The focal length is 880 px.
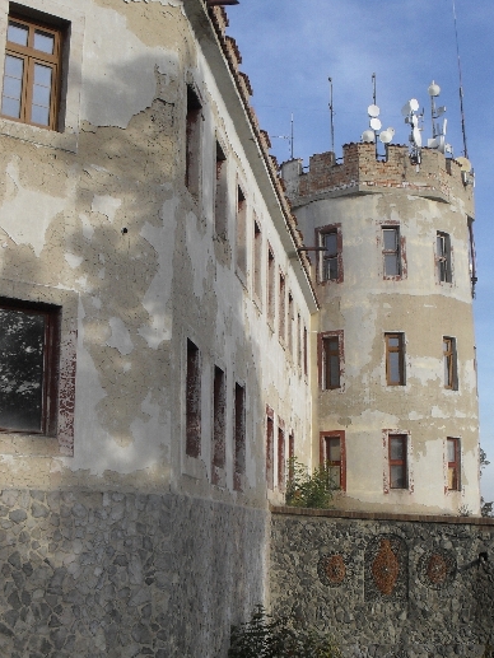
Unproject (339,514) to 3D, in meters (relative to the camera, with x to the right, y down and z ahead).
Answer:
(1.66, 3.34, 15.80)

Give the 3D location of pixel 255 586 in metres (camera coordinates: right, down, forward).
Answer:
(0.13, 4.15, 14.17)

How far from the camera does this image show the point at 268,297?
17.8 meters

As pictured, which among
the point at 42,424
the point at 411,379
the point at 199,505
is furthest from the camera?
the point at 411,379

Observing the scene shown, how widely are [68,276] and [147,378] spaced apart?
1.31 meters

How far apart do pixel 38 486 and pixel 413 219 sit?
730 inches

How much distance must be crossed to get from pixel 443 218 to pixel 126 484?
18.6 m

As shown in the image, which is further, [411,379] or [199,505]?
[411,379]

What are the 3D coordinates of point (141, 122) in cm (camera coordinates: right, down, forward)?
(-114, -225, 971)

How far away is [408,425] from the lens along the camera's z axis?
23.9 meters

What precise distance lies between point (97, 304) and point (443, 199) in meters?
18.4

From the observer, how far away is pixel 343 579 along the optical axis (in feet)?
50.9

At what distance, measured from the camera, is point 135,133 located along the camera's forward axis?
9646 mm

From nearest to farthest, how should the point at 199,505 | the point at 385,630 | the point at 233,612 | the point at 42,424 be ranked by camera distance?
the point at 42,424 < the point at 199,505 < the point at 233,612 < the point at 385,630

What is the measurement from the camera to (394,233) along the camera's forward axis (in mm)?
25159

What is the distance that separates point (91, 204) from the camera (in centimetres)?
921

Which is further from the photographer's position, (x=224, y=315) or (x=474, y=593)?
(x=474, y=593)

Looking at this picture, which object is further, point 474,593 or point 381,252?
point 381,252

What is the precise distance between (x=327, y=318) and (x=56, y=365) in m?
17.1

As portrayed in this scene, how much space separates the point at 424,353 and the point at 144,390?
1634 centimetres

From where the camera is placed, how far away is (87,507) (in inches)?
340

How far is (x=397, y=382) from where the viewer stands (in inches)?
958

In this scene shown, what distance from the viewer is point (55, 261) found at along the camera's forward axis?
8.87 meters
